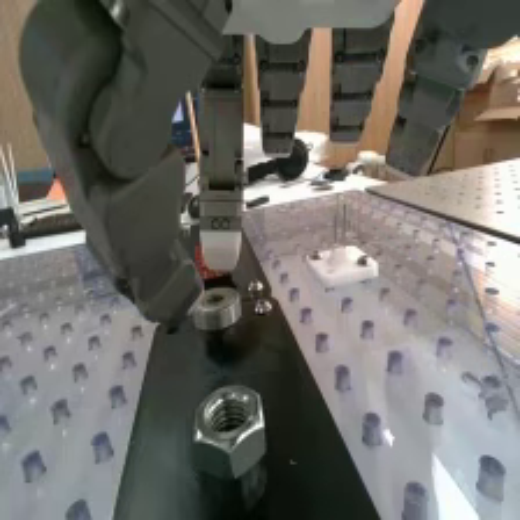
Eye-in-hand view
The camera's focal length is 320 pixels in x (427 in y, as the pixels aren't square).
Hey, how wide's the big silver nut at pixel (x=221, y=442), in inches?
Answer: 0.7 in.
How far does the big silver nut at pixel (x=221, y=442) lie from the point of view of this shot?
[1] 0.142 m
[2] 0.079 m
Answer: 2
